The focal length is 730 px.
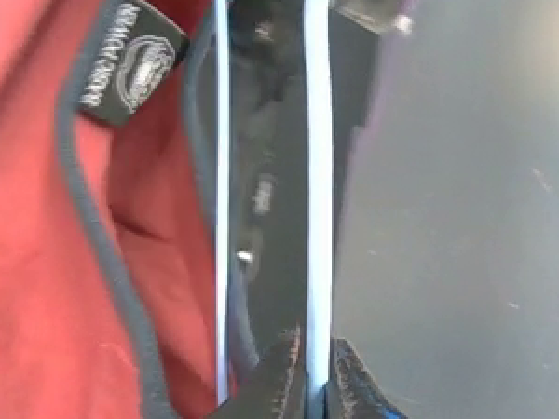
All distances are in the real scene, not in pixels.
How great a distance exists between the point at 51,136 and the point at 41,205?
0.025 meters

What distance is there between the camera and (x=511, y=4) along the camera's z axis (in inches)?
21.58

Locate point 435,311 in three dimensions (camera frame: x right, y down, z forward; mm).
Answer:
(102, 67, 468)

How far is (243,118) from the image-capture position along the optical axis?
412 mm

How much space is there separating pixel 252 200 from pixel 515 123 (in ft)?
0.770

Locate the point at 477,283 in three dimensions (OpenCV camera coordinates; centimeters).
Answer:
(13.7, 5.1, 49.4)

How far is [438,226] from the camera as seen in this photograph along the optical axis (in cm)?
48.0

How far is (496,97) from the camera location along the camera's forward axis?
52.6 centimetres

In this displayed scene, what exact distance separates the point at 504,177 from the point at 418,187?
0.085 metres

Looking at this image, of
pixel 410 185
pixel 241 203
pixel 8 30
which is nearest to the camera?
pixel 8 30

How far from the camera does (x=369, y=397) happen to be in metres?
0.103

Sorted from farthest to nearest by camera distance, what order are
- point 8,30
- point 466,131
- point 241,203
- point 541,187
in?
point 541,187, point 466,131, point 241,203, point 8,30

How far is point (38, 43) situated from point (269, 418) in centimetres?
21.4

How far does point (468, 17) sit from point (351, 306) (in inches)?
9.13

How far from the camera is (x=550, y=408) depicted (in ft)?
1.701

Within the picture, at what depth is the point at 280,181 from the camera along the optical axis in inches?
16.45

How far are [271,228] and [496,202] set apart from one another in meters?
0.190

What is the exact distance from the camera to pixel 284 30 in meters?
0.421

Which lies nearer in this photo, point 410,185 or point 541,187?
point 410,185

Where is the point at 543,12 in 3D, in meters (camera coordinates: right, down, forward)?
(0.206, -0.154, 0.569)

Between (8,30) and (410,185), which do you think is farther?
(410,185)

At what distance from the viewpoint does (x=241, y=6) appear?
0.416 meters

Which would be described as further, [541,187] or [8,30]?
[541,187]
